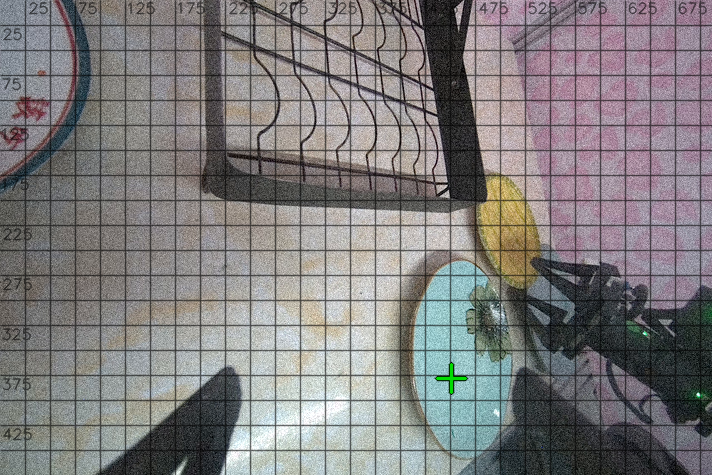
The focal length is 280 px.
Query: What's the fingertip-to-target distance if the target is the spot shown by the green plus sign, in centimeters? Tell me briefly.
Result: Roughly 27.6 centimeters.
